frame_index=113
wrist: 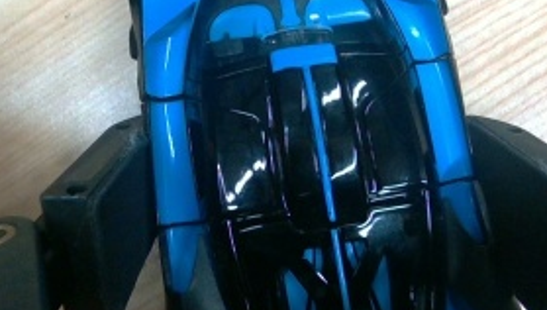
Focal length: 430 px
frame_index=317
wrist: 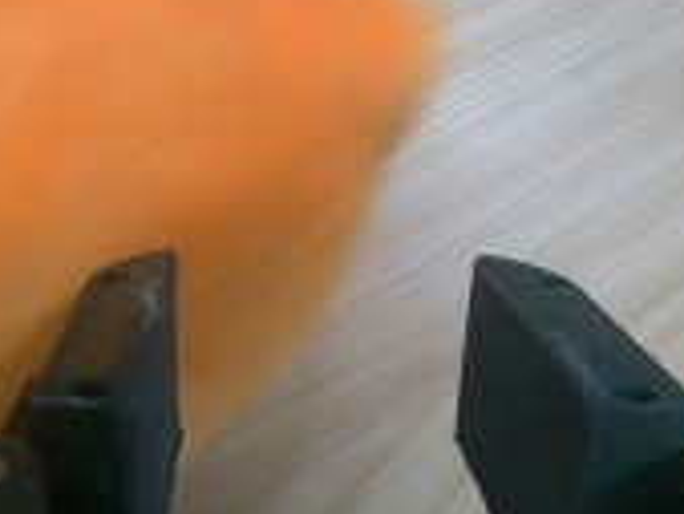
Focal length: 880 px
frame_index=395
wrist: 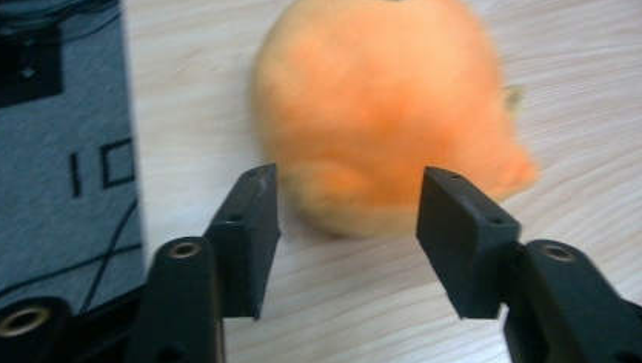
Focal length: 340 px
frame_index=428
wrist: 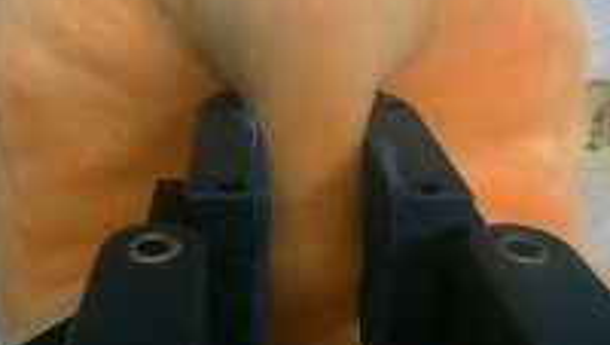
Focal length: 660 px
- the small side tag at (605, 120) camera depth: 20.8cm.
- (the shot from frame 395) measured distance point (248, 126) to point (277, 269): 10.0cm.
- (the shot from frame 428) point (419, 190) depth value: 8.4cm.
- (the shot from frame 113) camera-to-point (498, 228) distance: 7.8cm.
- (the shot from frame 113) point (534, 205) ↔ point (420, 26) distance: 3.7cm.
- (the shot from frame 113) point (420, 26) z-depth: 8.0cm.
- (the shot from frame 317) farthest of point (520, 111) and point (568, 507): Point (520, 111).
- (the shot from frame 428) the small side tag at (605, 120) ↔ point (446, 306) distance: 15.2cm.
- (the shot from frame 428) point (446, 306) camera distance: 8.0cm.
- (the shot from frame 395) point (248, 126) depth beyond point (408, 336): 5.5cm.
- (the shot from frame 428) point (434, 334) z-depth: 8.6cm.
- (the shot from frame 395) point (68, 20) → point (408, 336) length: 153.3cm.
